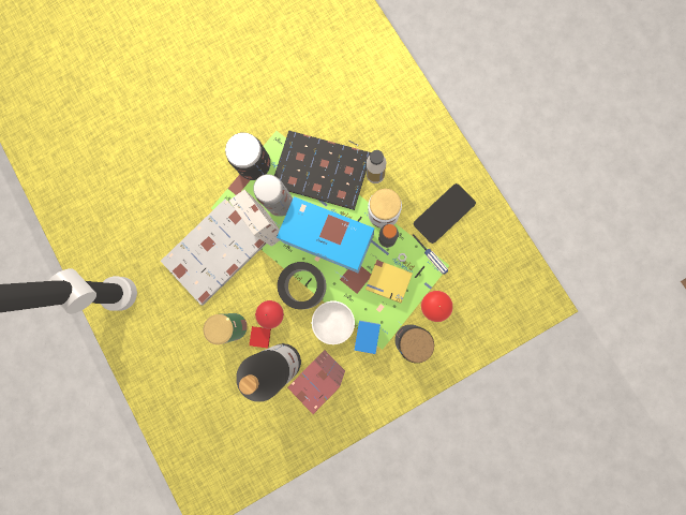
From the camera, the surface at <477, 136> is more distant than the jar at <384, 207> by 40.3 in.
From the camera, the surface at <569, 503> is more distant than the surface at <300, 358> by 29.5 in.
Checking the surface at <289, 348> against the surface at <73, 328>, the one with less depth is the surface at <289, 348>.
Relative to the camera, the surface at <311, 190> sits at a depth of 42.2 in.
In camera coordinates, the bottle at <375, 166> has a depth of 38.3 in.
